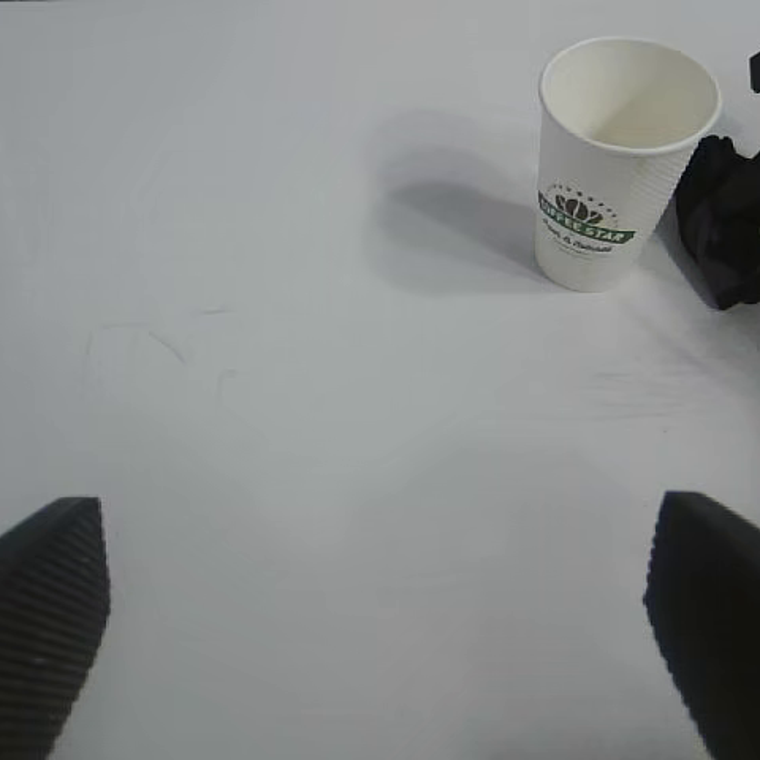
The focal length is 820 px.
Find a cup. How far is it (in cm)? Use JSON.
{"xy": [627, 103], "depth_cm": 45.1}
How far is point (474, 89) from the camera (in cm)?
59.1
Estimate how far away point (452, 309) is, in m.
0.477
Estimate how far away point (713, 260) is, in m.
0.460
